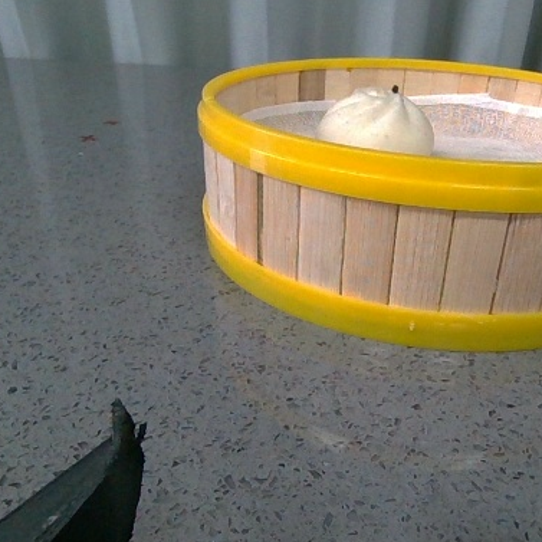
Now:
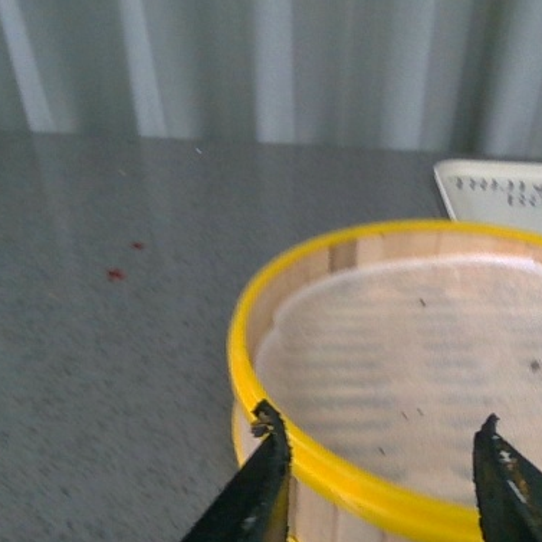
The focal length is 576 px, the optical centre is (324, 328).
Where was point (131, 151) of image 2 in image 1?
[106, 72]
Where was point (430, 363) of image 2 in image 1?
hidden
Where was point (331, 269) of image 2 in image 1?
[300, 99]
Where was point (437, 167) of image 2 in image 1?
hidden
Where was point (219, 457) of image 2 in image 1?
[189, 239]
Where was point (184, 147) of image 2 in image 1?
[160, 70]
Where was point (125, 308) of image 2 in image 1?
[98, 157]
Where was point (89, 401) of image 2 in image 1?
[60, 207]
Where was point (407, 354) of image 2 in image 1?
hidden
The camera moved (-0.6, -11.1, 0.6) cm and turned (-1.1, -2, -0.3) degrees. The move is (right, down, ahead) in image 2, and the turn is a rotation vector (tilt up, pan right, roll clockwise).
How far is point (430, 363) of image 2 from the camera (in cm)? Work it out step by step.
Same point in image 1: hidden, so can't triangulate
Depth ≈ 29.5 cm
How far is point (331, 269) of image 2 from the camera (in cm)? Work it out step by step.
Same point in image 1: (300, 99)
Lens distortion: small
Without the rotation = (300, 99) rotated by (1.1, 2, 0.3) degrees = (321, 86)
Shift in y = 86 - 269 = -183 px
Pixels from centre = 86 - 328 = -242 px
Depth = (focal length · move down - pixels from centre · move ahead) / shift = (576 · (-11.1) - (-242) · 0.6) / (-183) = (-6393.6 - (-145.2)) / (-183) = -6248.4 / (-183) = 34.1 cm
